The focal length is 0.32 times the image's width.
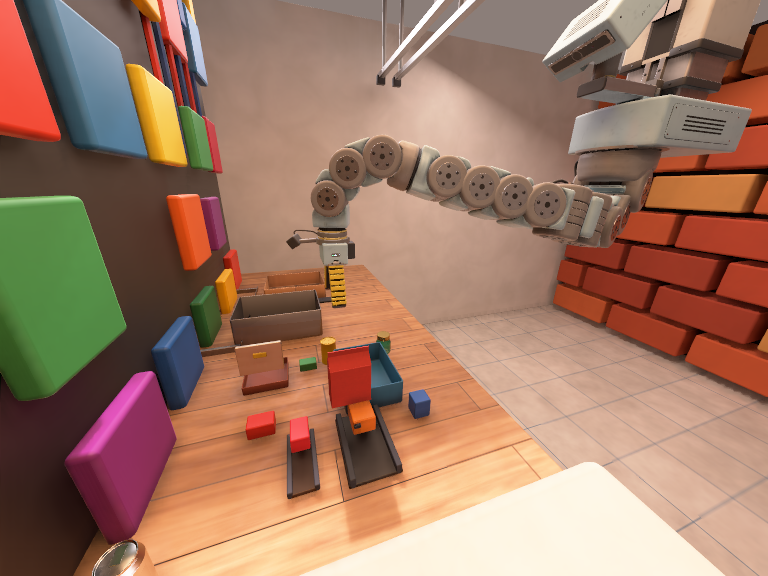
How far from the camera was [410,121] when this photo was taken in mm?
2544

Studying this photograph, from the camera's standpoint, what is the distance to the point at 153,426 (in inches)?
24.60

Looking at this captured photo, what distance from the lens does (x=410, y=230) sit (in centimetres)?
290.6

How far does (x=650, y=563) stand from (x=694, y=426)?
2730 mm

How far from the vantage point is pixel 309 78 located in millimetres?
2195

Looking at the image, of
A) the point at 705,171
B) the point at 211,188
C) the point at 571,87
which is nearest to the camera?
the point at 211,188

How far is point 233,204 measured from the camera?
2.317 metres

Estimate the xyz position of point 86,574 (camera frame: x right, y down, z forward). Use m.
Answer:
(-0.514, 0.495, 0.473)

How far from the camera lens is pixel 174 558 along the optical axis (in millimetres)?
494

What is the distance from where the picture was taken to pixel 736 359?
2265 millimetres

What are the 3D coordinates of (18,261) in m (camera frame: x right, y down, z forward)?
(-0.505, -0.037, 0.378)

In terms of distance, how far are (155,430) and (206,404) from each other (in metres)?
0.214

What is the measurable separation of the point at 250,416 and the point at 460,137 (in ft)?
9.689

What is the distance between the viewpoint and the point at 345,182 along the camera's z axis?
520 mm

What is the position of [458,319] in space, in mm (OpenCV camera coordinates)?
(957, 405, 3517)

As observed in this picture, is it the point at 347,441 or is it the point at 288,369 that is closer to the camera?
the point at 347,441

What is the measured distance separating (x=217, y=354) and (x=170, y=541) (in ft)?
2.171

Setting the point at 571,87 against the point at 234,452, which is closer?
the point at 234,452

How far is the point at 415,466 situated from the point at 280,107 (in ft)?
8.506

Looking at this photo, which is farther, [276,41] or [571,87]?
[571,87]

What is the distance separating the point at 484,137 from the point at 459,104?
422 mm

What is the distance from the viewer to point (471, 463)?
0.672 meters

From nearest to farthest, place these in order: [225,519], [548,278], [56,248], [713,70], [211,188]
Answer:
1. [56,248]
2. [225,519]
3. [713,70]
4. [211,188]
5. [548,278]
